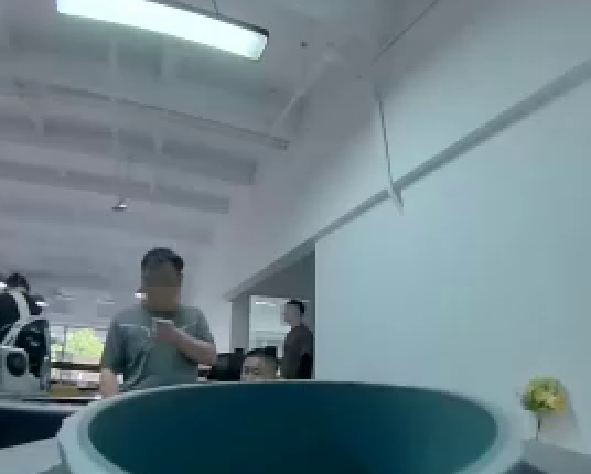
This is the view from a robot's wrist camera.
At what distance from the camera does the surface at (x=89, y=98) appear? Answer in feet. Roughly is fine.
9 ft

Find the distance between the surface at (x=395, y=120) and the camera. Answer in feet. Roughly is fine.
6 ft

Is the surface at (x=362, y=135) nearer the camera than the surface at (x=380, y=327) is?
No

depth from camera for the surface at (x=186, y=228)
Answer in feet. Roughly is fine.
20 ft

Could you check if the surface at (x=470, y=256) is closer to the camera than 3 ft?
No

